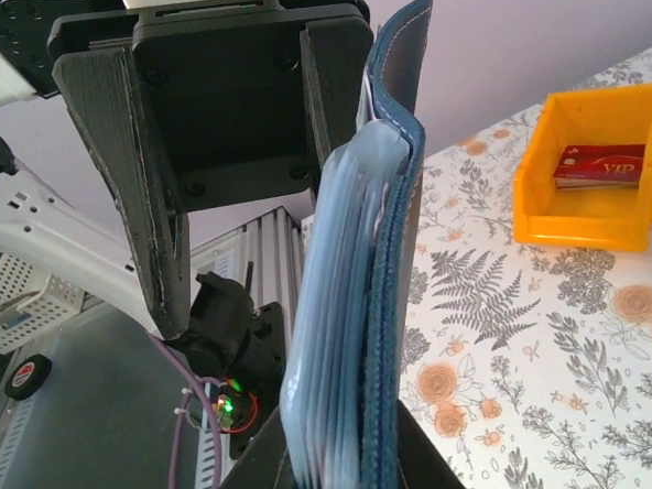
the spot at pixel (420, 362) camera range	479 mm
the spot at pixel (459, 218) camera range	587 mm
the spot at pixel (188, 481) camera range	513 mm
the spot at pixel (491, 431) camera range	401 mm
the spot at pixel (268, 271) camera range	694 mm
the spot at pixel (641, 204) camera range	408 mm
